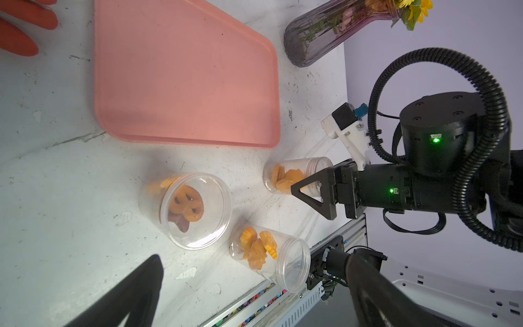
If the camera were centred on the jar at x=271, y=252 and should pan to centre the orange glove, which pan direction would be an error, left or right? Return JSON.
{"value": "right"}

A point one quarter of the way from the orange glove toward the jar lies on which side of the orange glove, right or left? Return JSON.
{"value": "right"}

